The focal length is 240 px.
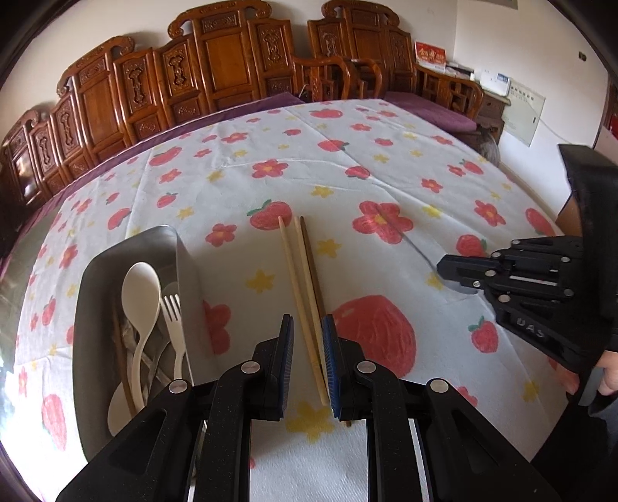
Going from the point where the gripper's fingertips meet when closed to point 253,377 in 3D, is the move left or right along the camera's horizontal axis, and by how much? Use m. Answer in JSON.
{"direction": "left", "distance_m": 0.019}

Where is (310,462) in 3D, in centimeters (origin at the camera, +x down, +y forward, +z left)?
(13.8, 12.1, -0.1)

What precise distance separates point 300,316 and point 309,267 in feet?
0.157

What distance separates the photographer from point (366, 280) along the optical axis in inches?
8.27

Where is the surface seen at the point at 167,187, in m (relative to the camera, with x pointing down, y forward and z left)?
(-0.122, 0.324, 0.230)

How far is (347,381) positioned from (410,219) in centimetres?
22.9

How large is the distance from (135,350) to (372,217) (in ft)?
0.895

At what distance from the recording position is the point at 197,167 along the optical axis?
0.354 m

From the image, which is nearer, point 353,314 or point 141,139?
point 353,314

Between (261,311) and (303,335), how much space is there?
0.137 feet

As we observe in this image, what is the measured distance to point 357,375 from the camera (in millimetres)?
75

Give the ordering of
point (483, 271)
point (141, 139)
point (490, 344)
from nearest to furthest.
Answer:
1. point (483, 271)
2. point (490, 344)
3. point (141, 139)

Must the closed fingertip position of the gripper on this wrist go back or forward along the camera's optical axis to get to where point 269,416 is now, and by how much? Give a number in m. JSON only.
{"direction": "back", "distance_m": 0.065}

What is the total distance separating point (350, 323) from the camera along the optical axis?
0.186m

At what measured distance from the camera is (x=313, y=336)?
7.07 inches

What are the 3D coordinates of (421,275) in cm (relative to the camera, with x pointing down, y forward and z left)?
(1.3, 21.0, -10.8)

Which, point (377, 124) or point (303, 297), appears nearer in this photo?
point (303, 297)

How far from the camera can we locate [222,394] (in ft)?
0.205

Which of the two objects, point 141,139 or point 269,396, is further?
point 141,139

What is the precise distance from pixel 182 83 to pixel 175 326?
1.205 meters

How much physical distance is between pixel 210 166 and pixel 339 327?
33.1 cm

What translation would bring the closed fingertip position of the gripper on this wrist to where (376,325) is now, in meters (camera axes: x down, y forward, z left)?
(0.016, 0.053, -0.055)

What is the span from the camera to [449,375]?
0.496 ft

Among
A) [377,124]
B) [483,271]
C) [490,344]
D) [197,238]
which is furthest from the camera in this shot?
[377,124]

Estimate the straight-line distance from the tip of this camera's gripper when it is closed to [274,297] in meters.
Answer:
0.078

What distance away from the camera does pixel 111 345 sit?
163 mm

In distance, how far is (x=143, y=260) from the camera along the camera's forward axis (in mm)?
200
